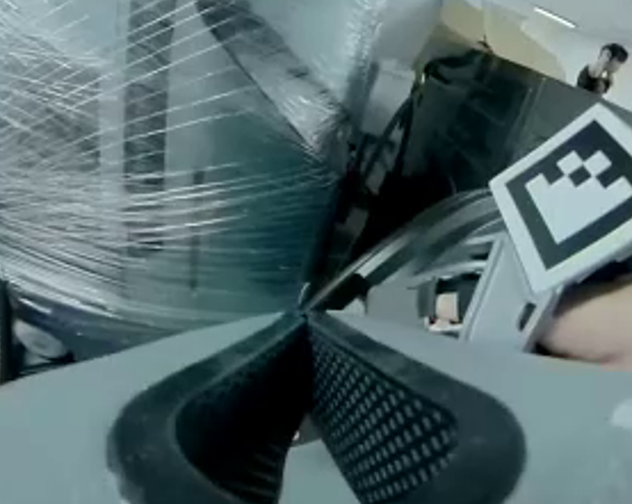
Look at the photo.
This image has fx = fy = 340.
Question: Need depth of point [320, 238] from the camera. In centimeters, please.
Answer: Close to 63.6 cm.

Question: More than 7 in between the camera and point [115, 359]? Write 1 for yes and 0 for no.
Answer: 0

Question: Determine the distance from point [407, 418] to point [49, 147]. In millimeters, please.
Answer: About 517 mm, straight-line.

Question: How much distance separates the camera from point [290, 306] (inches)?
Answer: Roughly 27.2 in.

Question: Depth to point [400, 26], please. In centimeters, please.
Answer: The depth is 150.5 cm.

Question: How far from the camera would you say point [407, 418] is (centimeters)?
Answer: Maybe 8.0 cm.

